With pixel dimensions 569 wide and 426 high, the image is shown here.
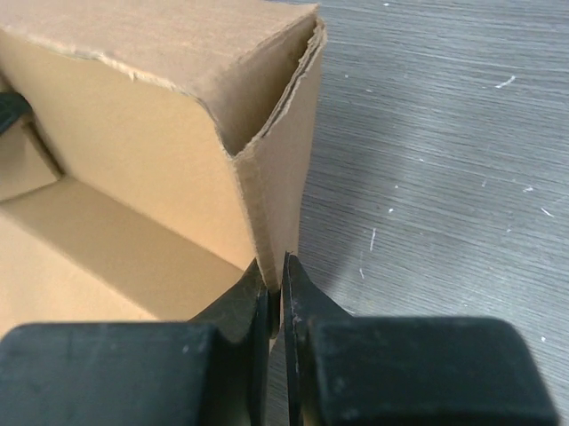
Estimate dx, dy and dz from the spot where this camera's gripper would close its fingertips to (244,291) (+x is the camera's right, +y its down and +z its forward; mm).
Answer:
(-8, 3, -50)

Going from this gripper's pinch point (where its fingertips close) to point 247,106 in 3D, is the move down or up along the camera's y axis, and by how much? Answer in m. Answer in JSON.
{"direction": "up", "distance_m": 0.047}

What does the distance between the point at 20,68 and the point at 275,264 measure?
0.235 m

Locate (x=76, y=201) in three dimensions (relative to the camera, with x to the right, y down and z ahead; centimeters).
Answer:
(-17.1, -1.3, 29.1)

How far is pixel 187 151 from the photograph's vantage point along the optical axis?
0.196 meters

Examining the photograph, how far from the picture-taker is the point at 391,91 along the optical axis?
25.5cm

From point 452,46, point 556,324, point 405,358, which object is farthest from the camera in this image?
point 452,46

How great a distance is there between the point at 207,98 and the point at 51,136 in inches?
10.42

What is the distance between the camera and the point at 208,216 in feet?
0.764

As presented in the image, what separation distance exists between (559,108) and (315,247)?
184 millimetres

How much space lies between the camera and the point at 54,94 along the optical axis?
229 millimetres

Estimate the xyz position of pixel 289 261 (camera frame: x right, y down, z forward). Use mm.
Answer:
(4, 16, 128)

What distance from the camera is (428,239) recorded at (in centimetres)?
24.5

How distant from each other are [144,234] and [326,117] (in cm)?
16.8

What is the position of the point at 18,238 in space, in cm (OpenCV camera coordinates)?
(-21.0, 1.7, 27.7)

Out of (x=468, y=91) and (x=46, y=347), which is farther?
(x=468, y=91)

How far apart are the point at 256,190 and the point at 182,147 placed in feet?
0.408

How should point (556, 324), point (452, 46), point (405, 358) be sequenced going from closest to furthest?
point (405, 358) → point (556, 324) → point (452, 46)

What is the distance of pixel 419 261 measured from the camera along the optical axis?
24.7cm

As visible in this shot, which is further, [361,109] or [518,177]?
[361,109]

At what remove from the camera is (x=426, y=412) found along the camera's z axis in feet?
0.096

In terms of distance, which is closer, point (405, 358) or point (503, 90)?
point (405, 358)

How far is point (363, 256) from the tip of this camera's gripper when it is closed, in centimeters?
12.9

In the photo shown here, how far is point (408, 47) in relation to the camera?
0.823ft

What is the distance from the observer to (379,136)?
257 mm

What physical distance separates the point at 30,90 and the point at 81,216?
9.7cm

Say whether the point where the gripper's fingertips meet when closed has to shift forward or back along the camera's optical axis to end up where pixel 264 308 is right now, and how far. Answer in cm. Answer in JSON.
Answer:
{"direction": "back", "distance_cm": 4.8}
